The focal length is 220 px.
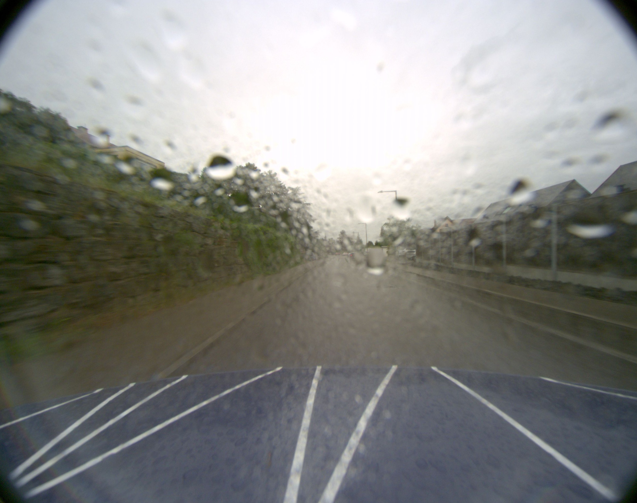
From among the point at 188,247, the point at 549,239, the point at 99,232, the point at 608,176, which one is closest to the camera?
the point at 99,232

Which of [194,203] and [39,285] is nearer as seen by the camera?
[39,285]

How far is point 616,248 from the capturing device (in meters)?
6.64

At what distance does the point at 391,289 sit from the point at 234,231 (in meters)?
8.88

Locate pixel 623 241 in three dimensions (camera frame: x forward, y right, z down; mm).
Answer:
(6446, 8752, -371)

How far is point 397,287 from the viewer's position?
9.79 m

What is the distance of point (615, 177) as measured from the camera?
2144cm

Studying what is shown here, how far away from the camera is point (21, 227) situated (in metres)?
3.69

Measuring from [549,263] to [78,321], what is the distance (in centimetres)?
1414

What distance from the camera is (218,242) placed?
10624 millimetres

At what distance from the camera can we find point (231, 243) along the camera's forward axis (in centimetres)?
1175

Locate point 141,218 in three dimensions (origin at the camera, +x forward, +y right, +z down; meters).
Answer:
(6.30, -5.02, -0.99)

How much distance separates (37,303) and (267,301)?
4736 mm

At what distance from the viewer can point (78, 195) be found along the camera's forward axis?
192 inches

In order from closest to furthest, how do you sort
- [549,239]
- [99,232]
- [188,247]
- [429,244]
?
1. [99,232]
2. [188,247]
3. [549,239]
4. [429,244]

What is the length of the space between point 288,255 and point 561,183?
35.1m

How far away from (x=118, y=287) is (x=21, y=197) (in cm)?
221

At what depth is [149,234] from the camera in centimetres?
651

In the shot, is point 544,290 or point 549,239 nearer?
point 544,290

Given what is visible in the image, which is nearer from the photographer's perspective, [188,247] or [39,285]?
[39,285]

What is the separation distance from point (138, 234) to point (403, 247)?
38807mm

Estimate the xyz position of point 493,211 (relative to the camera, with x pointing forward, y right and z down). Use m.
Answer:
(38.79, 30.08, -7.31)

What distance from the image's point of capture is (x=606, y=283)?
6.88 metres
